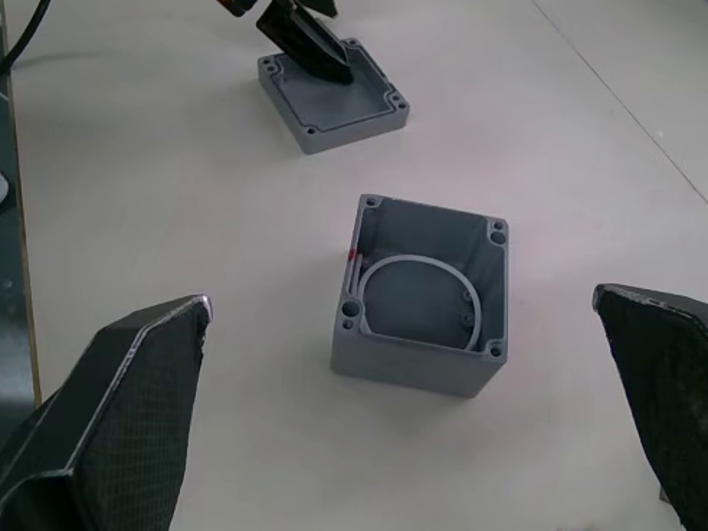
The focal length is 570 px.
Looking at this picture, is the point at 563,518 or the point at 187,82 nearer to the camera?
the point at 563,518

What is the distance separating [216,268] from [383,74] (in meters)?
0.17

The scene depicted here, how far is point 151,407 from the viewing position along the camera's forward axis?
7.6 cm

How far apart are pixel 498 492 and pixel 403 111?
8.60 inches

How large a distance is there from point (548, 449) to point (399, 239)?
0.380ft

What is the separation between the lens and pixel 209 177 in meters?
0.31

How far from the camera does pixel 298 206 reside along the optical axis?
30.9cm

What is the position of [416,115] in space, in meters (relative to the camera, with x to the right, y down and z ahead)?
(0.040, -0.095, 0.358)

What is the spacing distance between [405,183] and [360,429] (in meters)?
0.15

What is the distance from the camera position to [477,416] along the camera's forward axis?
252mm

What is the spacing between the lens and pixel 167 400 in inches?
3.20

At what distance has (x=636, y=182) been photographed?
0.35 m

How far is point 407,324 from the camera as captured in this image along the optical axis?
9.47 inches

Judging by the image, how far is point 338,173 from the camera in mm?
325

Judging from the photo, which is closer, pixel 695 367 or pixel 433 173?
pixel 695 367

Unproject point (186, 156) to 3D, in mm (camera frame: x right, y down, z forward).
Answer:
(-94, -62, 320)

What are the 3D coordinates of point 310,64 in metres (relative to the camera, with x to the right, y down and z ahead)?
(-0.027, -0.123, 0.347)

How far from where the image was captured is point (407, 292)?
0.811ft

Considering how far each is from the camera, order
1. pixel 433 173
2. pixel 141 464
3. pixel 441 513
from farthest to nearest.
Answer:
pixel 433 173 → pixel 441 513 → pixel 141 464

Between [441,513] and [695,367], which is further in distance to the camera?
[441,513]

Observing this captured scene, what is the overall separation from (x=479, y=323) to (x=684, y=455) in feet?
0.54

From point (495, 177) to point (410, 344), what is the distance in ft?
0.51

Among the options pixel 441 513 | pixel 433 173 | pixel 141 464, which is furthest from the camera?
pixel 433 173
